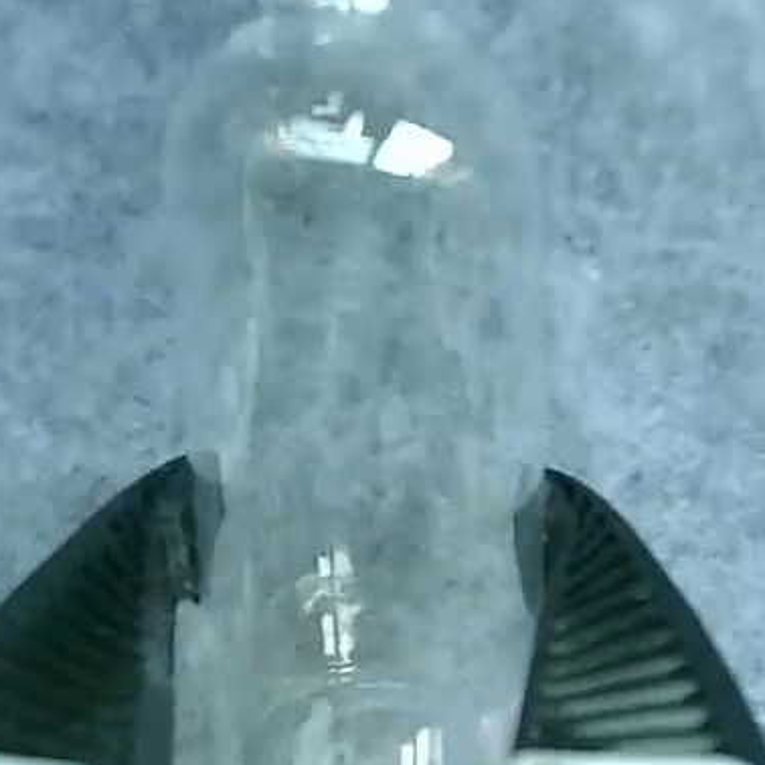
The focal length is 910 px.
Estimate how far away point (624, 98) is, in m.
0.116
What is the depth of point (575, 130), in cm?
11.7
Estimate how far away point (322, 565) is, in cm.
13.0
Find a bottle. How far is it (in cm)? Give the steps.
Pixel: (357, 197)
Edges: (183, 317), (537, 317)
Apparent size = 537 - 183 = 354 px
Physical size ≈ 4.9 cm
Distance = focal length * physical size / apparent size = 910 * 4.9 / 354 = 12.6 cm
